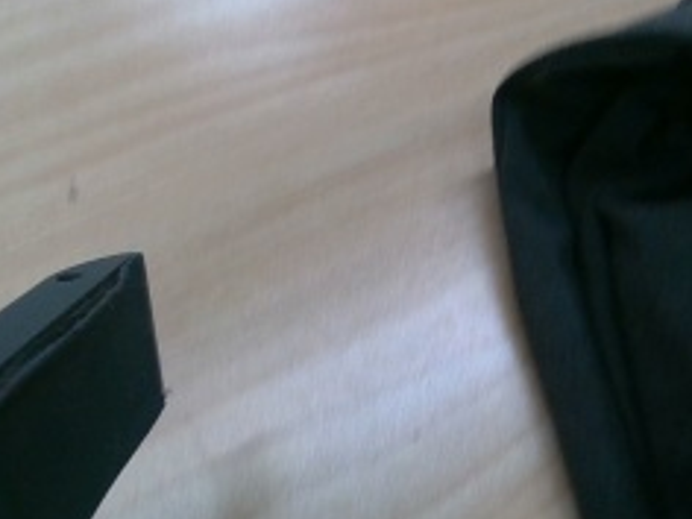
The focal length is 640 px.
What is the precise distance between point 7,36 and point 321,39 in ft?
0.299

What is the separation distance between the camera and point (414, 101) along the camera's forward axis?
181 millimetres

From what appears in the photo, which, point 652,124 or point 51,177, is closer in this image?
point 652,124

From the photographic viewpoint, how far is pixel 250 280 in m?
0.156

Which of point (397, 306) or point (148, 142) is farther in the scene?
point (148, 142)

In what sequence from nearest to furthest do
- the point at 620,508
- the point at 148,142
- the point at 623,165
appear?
the point at 620,508, the point at 623,165, the point at 148,142

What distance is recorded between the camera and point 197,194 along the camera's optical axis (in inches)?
6.65

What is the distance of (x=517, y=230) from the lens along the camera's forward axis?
153 mm

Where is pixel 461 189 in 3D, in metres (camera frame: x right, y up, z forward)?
(0.031, 0.018, 0.166)

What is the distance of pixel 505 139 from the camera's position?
0.526ft

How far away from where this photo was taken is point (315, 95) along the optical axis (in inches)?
7.21

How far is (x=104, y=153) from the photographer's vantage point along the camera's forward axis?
0.579 feet

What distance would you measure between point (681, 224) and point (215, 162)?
0.383 feet

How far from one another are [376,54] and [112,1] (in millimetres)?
83

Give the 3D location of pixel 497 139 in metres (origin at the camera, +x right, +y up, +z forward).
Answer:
(0.039, 0.031, 0.162)

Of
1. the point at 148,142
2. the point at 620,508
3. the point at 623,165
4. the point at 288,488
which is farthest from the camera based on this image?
the point at 148,142

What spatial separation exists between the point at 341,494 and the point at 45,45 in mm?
154

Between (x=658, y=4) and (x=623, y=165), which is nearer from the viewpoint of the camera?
(x=623, y=165)

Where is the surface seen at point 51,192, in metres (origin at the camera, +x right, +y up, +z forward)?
(-0.074, 0.017, 0.171)

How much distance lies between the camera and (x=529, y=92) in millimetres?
157

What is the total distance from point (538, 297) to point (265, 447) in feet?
0.226

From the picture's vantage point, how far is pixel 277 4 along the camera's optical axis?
20.1cm
